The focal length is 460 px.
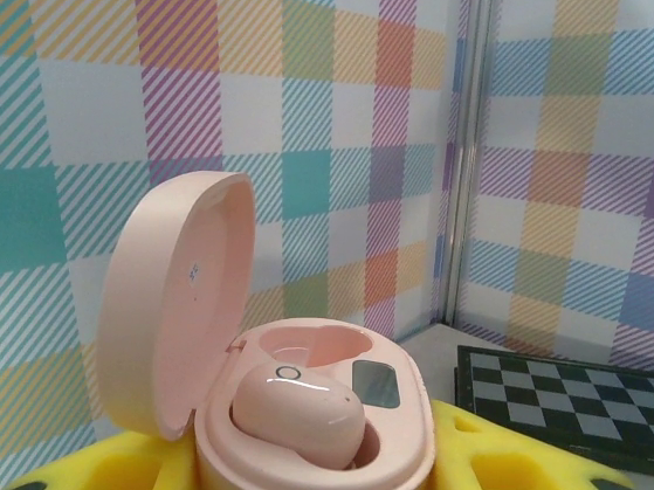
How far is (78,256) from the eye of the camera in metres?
0.42

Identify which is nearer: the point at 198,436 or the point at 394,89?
the point at 198,436

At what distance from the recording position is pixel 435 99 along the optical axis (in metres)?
0.80

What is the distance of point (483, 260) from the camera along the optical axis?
902 mm

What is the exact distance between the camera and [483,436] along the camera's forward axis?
71mm

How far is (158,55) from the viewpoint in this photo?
17.48 inches

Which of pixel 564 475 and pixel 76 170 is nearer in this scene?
pixel 564 475

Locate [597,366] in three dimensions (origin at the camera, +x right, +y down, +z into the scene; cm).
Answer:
(39.8, 18.0, 67.9)

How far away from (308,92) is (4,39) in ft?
1.08

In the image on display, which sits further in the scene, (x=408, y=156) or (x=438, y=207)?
(x=438, y=207)

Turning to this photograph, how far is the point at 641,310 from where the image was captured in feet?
2.40

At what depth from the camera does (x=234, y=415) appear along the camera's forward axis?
6.9 cm

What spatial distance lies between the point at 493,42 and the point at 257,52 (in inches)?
19.38

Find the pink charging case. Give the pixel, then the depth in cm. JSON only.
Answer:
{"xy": [307, 488], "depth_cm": 5.7}

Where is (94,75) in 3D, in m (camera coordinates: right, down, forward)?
(-0.209, -0.152, 0.407)

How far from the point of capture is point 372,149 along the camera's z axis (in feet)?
2.31

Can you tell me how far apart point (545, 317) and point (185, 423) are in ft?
2.89

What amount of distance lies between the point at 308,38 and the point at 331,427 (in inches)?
22.85
